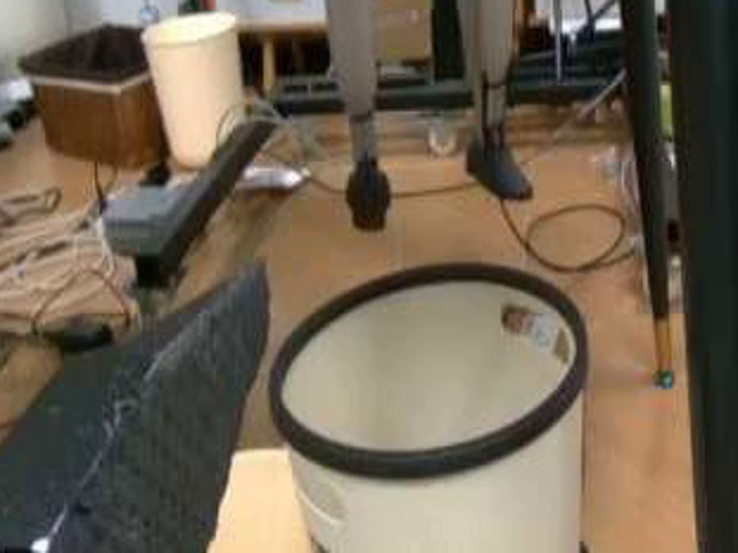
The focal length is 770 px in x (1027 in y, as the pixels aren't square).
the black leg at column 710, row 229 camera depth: 37.5 cm
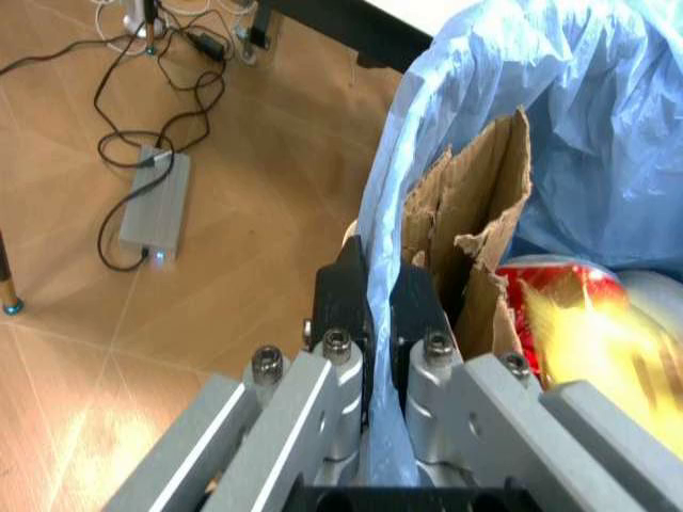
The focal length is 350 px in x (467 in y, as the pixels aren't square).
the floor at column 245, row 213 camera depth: 108.8 cm
